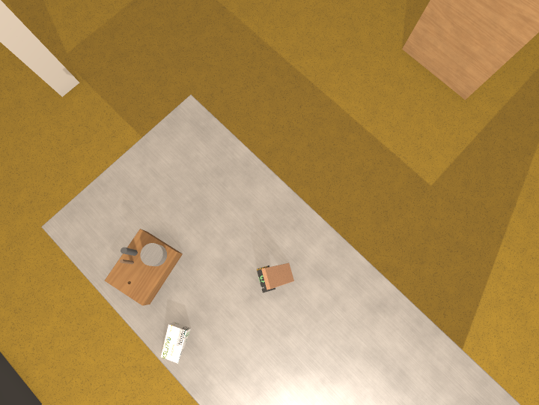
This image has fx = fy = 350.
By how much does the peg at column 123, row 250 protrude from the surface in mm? 64
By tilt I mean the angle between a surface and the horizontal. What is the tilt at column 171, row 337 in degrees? 30
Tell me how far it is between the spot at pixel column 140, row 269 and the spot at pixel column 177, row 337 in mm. 178
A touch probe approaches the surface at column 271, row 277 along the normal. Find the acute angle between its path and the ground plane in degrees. 31
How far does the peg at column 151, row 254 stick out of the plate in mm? 33
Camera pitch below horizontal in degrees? 78
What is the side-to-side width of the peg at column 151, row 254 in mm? 51
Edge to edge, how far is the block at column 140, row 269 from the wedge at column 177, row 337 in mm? 73
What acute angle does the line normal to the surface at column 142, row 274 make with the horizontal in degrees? 90
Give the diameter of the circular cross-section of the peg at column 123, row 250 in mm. 14
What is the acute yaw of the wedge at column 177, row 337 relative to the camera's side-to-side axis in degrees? 71
